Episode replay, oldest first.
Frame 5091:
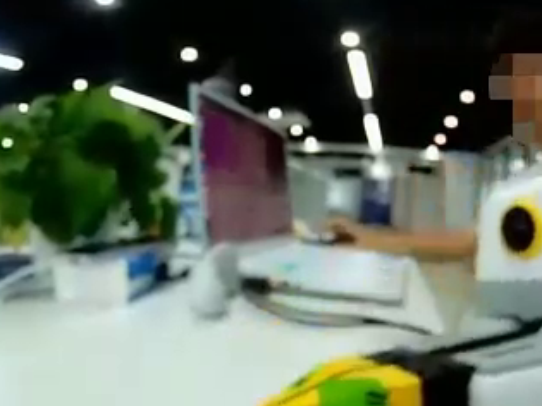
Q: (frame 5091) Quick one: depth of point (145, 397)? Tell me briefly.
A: That's 17.7 centimeters.
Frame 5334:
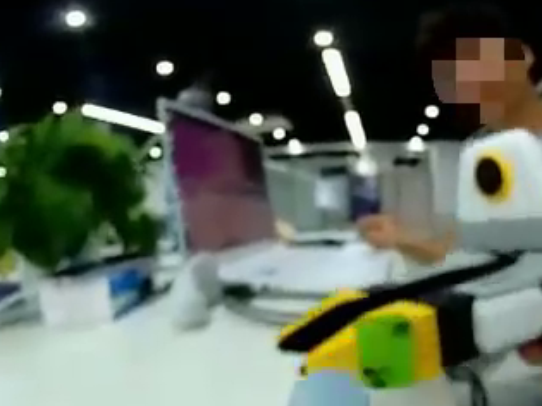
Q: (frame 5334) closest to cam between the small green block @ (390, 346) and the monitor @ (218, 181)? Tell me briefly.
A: Pretty sure it's the small green block.
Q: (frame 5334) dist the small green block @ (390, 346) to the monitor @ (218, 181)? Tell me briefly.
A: Roughly 50.7 centimeters in a straight line.
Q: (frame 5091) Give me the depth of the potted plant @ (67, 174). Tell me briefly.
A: About 36.2 centimeters.
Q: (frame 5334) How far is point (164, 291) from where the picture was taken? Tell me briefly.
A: Close to 49.1 centimeters.
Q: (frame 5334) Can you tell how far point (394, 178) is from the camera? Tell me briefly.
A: About 546.4 centimeters from the camera.
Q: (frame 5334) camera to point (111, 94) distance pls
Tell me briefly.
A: The camera is 468.0 centimeters from point (111, 94).
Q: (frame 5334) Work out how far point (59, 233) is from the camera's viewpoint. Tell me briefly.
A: Somewhere near 36.4 centimeters.
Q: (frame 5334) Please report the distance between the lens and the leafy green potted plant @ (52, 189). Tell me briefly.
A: 36.7 centimeters from the camera.
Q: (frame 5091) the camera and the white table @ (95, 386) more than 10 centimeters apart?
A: Yep
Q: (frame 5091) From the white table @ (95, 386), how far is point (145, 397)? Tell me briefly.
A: Roughly 3.7 centimeters in a straight line.
